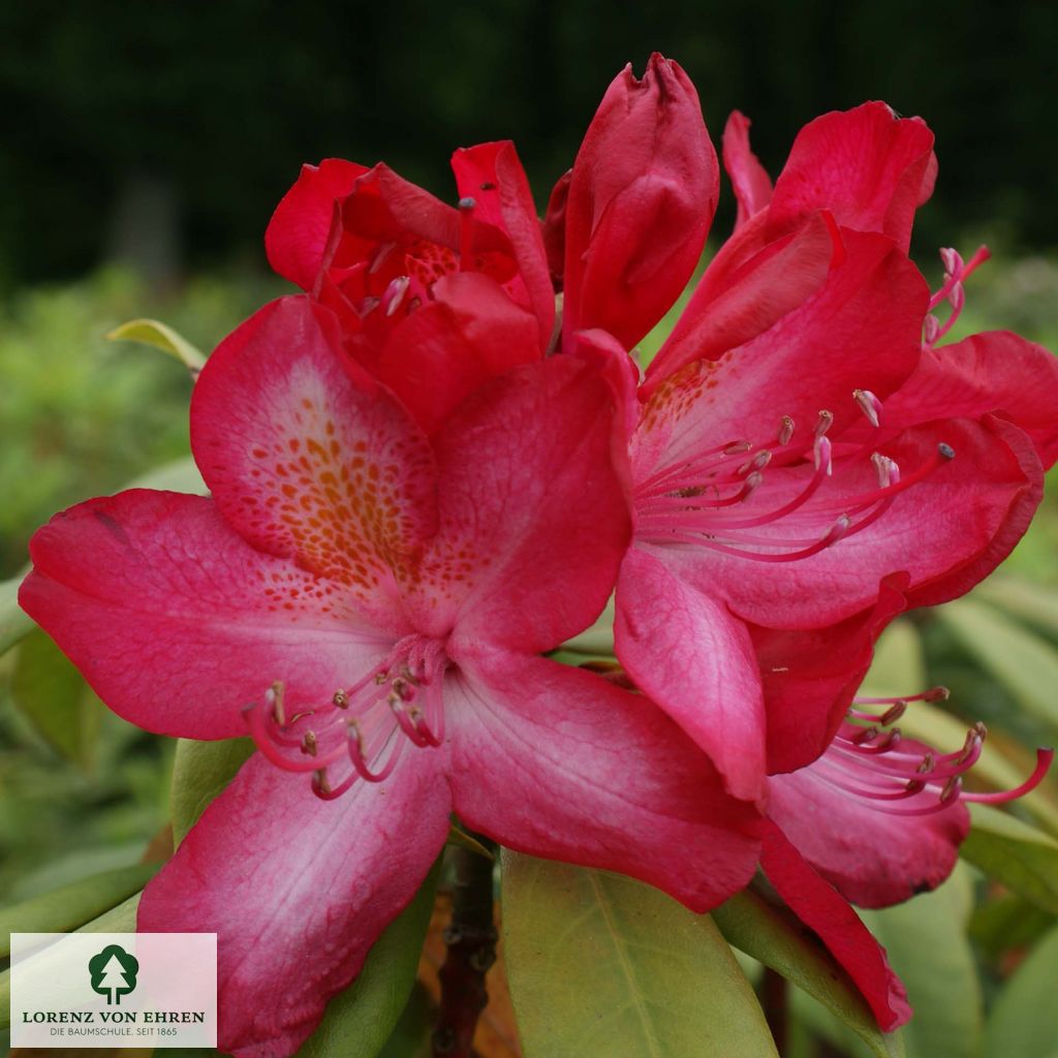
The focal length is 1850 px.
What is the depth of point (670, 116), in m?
0.214
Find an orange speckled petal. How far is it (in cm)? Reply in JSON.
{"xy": [187, 616], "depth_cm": 20.7}
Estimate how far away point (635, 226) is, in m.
0.211
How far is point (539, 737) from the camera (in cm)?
20.3
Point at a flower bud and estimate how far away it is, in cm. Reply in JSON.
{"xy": [638, 204], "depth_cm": 21.1}
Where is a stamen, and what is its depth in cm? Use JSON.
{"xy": [907, 772], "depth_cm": 23.3}
